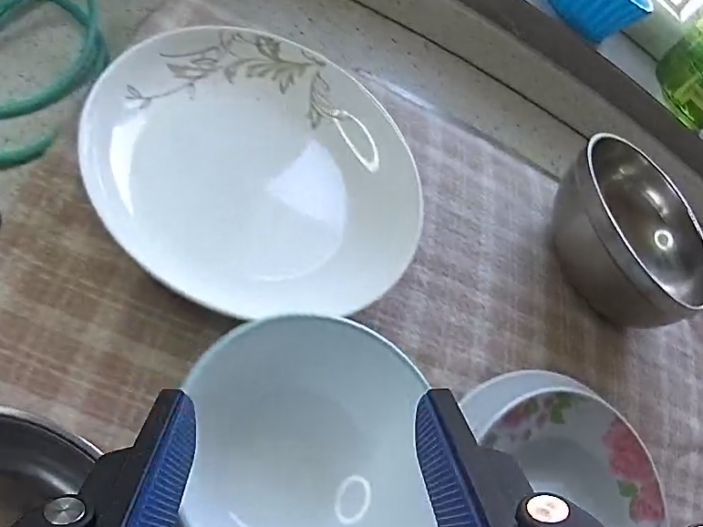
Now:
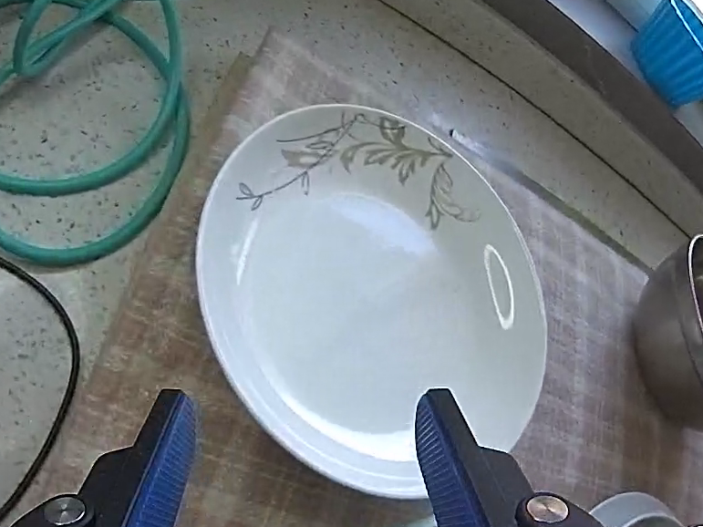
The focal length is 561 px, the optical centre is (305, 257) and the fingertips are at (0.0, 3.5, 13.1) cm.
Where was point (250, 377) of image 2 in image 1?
[131, 233]
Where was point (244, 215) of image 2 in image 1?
[132, 110]
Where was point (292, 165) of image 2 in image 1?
[178, 77]
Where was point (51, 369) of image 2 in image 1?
out of view
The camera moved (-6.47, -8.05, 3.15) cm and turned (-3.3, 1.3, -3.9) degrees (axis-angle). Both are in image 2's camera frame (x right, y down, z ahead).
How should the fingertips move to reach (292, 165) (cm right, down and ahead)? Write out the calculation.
Same point in image 1: (178, 77)
Lens distortion: too large to triangulate
Depth ≈ 26.1 cm
Right of the camera = (x − centre x) × depth ÷ focal length = (292 − 305) × 26.1 ÷ 561 = -0.6 cm
Down from the camera = (y − centre y) × depth ÷ focal length = (165 − 257) × 26.1 ÷ 561 = -4.3 cm
Offset = (right, down, depth) − fingertips = (-0.6, -4.3, 26.1) − (0.0, 3.5, 13.1) = (-0.6, -7.8, 13.0) cm
Would the fingertips close on that exact spot? no
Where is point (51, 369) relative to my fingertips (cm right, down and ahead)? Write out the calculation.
Same point in image 1: out of view, so can't triangulate
Depth ≈ 21.8 cm
Right of the camera ≈ -10.8 cm
Down from the camera ≈ 4.8 cm
Offset = (right, down, depth) − fingertips = (-10.8, 4.8, 21.8) − (0.0, 3.5, 13.1) = (-10.8, 1.3, 8.7) cm
Would the fingertips close on that exact spot? no
